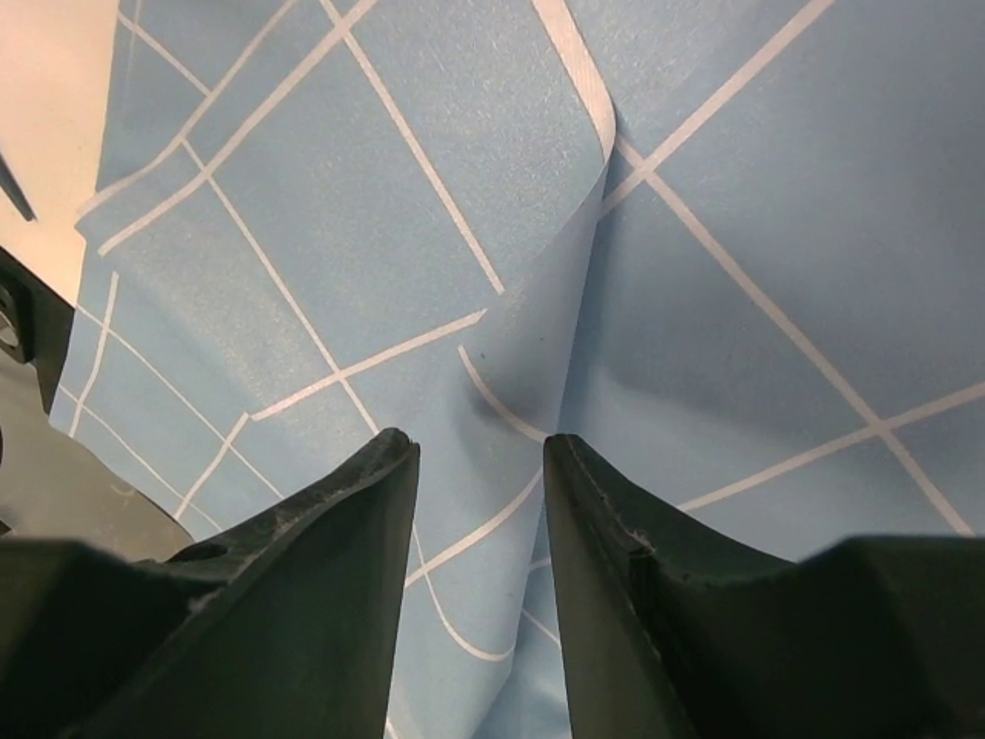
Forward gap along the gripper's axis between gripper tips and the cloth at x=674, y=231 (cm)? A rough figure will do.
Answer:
Depth-wise, along the approach, the cloth at x=674, y=231 lies in front of the fingers by 4 centimetres.
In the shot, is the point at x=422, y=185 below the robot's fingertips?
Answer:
No.
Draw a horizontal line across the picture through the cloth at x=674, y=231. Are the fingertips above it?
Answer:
No.
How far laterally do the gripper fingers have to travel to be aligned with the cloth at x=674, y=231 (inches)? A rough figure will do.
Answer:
The side-to-side move that centers the gripper on the cloth at x=674, y=231 is 2 inches to the right.
